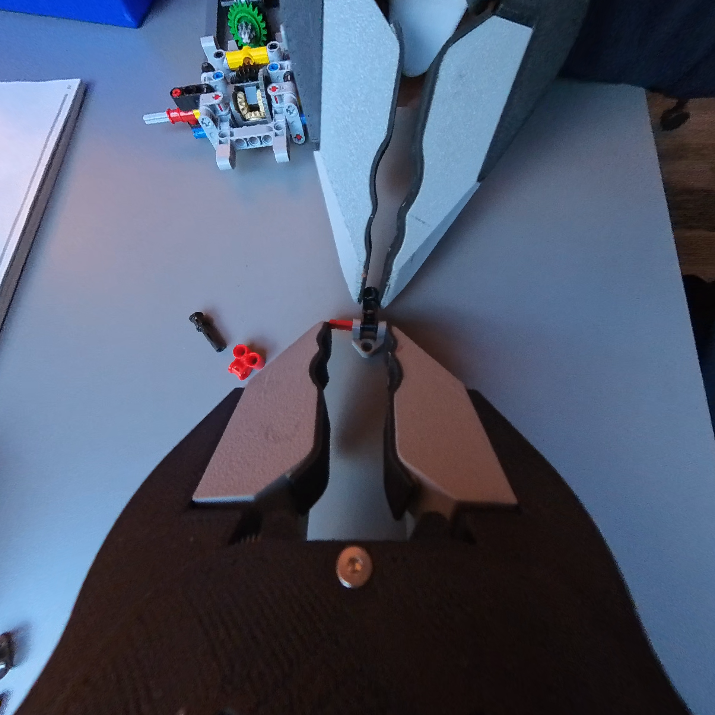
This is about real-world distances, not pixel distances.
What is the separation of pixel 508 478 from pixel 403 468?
0.024m

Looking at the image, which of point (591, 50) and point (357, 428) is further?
point (591, 50)

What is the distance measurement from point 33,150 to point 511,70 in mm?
282

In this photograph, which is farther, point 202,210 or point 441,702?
point 202,210

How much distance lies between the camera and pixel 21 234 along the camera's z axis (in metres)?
0.178

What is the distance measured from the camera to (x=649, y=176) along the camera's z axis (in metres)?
0.166

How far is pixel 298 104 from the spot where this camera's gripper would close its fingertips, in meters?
0.134

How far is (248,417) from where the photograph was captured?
0.274 feet

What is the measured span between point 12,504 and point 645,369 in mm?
312

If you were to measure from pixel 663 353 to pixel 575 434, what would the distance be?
60 millimetres

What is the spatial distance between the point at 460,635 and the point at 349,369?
0.382 feet

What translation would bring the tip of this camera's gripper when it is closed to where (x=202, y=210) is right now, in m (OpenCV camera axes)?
(-0.093, -0.074, 0.029)

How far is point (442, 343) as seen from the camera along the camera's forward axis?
0.153 m

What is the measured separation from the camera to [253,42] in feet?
0.602

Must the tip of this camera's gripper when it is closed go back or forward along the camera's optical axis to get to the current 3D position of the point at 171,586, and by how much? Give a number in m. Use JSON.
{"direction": "back", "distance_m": 0.105}

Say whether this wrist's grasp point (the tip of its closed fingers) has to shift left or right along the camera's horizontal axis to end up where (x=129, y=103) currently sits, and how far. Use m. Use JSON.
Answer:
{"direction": "left", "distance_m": 0.156}

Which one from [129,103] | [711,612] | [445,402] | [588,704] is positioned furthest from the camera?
[129,103]

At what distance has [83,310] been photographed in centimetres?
17.0

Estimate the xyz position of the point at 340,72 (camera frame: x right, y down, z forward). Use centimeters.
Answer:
(-0.6, -9.3, 9.8)

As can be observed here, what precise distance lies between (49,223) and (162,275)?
8.8 cm

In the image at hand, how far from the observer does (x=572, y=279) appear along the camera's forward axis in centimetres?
15.5

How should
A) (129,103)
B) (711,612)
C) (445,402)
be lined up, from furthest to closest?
(129,103), (711,612), (445,402)

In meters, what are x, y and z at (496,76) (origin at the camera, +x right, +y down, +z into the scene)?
(0.045, -0.090, 0.096)

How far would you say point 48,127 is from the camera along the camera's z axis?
19.9 cm

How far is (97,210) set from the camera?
18.6 cm

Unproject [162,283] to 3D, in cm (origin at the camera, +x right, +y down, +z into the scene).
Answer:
(-11.1, -4.2, 17.1)

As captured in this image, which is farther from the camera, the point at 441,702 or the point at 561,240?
the point at 561,240
